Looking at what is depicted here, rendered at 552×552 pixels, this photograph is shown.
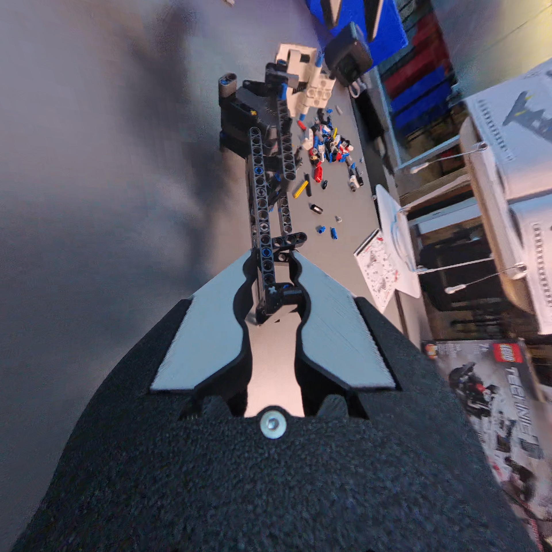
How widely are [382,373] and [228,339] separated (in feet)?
0.159

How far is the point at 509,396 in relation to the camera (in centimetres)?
34.3

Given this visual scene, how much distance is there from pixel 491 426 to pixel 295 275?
0.438 meters

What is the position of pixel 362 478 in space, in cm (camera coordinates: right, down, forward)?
(1.7, 3.9, 4.4)

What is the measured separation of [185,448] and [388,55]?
32.95 inches

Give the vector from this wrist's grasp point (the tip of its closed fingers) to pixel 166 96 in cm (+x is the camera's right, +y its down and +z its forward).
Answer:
(-8.5, -12.4, 2.6)

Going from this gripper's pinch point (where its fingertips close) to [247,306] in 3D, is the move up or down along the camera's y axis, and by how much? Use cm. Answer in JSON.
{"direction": "down", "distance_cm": 2.8}

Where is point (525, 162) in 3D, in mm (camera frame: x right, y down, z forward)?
(356, -161, 331)

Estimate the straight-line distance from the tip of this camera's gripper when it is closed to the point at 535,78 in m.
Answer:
0.513

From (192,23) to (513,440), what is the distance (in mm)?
625

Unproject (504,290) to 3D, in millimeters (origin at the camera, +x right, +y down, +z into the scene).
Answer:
(350, 22, 354)

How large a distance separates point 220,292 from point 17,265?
0.093 meters

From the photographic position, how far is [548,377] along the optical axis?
2353 millimetres

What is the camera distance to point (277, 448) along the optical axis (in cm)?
5.0

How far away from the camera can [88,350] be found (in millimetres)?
113

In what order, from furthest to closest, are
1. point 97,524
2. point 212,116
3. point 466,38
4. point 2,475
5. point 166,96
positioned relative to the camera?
point 466,38 → point 212,116 → point 166,96 → point 2,475 → point 97,524

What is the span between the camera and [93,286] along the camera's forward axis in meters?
0.121

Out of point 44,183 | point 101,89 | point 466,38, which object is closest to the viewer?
point 44,183

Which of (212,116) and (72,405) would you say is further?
(212,116)

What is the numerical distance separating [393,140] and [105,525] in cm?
474.7

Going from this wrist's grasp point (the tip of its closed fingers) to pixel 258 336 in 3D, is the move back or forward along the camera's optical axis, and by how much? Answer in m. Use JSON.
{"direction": "forward", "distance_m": 0.034}

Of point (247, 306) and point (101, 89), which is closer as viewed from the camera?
point (247, 306)

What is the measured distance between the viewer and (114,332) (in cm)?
12.2

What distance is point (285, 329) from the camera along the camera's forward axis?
8.27 inches

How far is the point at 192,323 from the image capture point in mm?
83

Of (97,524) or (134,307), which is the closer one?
(97,524)

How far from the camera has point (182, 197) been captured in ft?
0.553
